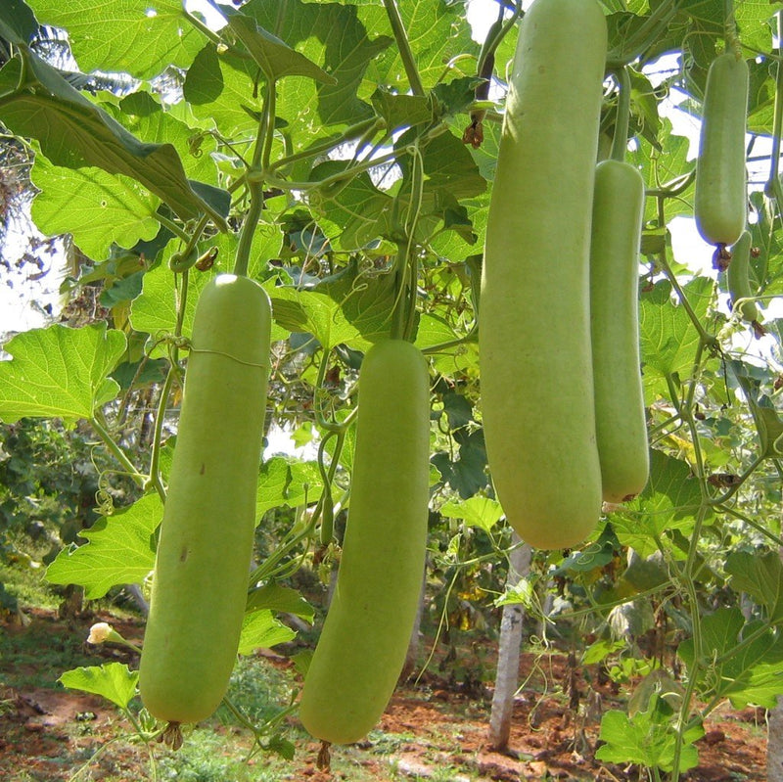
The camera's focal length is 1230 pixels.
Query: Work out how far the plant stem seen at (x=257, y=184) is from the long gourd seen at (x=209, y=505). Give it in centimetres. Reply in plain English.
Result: The plant stem seen at (x=257, y=184) and the long gourd seen at (x=209, y=505) sit about 34.8 cm from each other.
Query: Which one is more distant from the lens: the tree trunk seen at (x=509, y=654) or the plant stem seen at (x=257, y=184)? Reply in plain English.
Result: Of the tree trunk seen at (x=509, y=654) and the plant stem seen at (x=257, y=184), the one sitting further away is the tree trunk.
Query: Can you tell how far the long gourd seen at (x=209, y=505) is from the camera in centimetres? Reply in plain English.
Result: Relative to the camera, the long gourd seen at (x=209, y=505) sits at a depth of 106.4 cm.
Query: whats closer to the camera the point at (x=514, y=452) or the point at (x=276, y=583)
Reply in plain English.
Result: Comparing the point at (x=514, y=452) and the point at (x=276, y=583), the smaller distance from the camera belongs to the point at (x=514, y=452).
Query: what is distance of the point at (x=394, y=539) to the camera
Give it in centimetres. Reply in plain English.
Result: Along the camera's viewing axis, the point at (x=394, y=539) is 113.2 cm out.
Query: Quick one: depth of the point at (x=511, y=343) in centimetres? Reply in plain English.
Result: The depth at the point at (x=511, y=343) is 101.8 cm.
